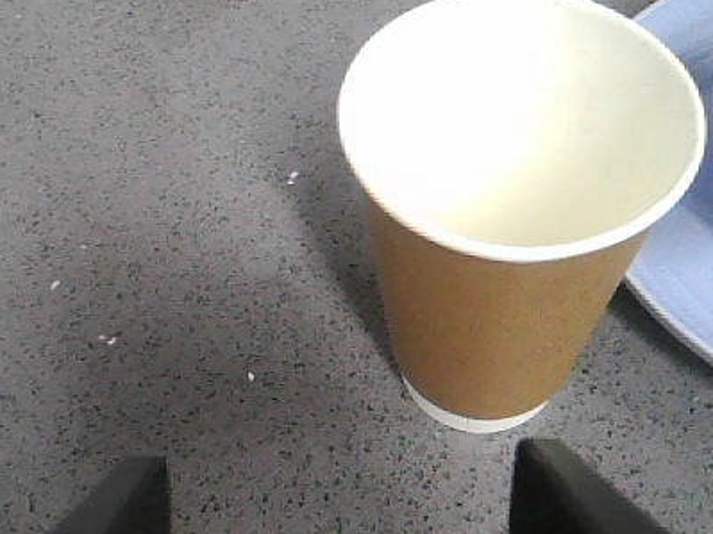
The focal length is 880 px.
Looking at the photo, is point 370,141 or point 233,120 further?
point 233,120

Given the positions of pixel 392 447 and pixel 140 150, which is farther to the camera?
pixel 140 150

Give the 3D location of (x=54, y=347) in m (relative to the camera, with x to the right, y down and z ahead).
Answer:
(-0.116, 0.031, 0.336)

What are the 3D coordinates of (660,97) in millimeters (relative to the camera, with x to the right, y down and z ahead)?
(78, -44, 230)

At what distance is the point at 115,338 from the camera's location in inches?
13.24

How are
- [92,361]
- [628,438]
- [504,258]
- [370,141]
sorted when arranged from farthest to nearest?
[92,361], [628,438], [370,141], [504,258]

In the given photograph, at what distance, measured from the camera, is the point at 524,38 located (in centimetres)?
24.6

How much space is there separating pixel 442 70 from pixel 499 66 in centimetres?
1.7

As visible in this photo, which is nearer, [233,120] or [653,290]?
[653,290]

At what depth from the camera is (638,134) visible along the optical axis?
23.4cm

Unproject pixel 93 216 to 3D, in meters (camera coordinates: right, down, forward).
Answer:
(-0.112, -0.021, 0.371)

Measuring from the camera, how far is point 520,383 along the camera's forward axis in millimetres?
265

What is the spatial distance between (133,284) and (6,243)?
0.061m

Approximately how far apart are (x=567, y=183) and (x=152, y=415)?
0.549 feet

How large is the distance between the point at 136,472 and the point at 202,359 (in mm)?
227

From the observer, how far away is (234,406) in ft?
1.042

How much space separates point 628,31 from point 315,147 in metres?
0.176

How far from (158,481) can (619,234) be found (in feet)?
0.415

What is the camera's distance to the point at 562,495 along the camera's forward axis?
3.92 inches

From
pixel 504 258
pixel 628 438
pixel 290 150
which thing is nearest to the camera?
pixel 504 258

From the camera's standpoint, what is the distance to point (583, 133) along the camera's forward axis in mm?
252

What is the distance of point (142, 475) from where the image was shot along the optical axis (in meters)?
0.104

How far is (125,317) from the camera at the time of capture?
0.342 metres
